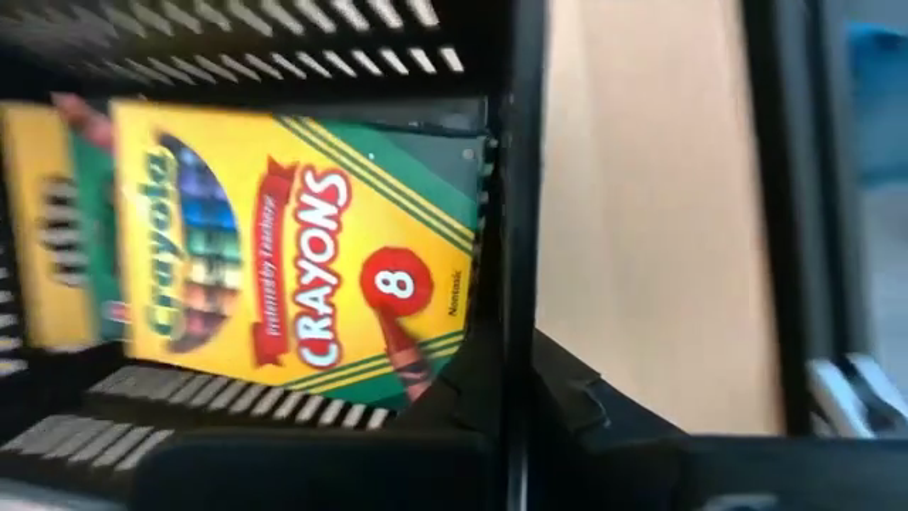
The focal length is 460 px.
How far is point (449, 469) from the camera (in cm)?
3.5
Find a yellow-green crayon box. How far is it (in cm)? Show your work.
Position in the image: (298, 224)
Opposite edges: (270, 383), (299, 118)
Span in the image = √((299 - 270)² + (383 - 118)²) = 267 px
Actual span ≈ 7.4 cm
Depth = focal length × actual span / span in the image = 460 × 7.4 / 267 = 12.7 cm
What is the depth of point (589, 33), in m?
0.143
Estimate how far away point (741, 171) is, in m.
0.147
